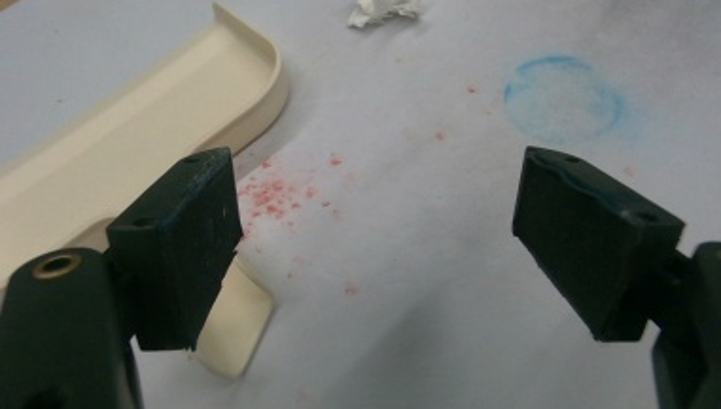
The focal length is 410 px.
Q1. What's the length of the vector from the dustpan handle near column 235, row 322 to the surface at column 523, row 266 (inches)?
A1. 4.1 in

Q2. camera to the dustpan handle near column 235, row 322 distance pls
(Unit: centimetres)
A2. 14.9 cm

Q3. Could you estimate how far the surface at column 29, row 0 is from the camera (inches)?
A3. 12.9 in

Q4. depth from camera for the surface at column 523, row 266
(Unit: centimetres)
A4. 14.1 cm

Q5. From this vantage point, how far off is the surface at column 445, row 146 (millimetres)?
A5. 172 mm

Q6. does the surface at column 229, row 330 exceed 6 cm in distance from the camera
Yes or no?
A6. yes

